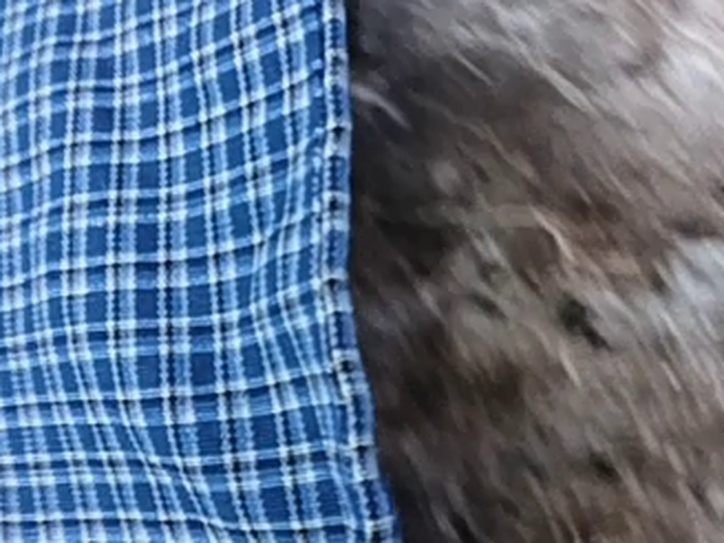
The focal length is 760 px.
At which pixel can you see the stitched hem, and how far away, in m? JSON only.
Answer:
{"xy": [360, 424], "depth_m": 0.095}

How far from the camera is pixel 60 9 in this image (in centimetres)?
11.5

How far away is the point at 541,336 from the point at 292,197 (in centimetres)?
3.9

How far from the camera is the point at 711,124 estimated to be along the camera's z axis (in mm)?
101

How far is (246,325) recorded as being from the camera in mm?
102

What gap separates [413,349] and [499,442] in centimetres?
1.7

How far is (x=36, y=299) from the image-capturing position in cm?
10.8

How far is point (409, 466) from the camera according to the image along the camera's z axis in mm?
99

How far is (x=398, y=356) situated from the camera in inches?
4.00

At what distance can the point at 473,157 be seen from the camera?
4.10 inches

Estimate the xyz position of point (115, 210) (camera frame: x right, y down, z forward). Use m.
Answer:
(-0.036, -0.009, 0.108)

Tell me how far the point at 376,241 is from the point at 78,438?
0.172ft

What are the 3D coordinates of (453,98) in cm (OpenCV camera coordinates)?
(1.3, -2.5, 10.6)

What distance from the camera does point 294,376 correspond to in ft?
0.324
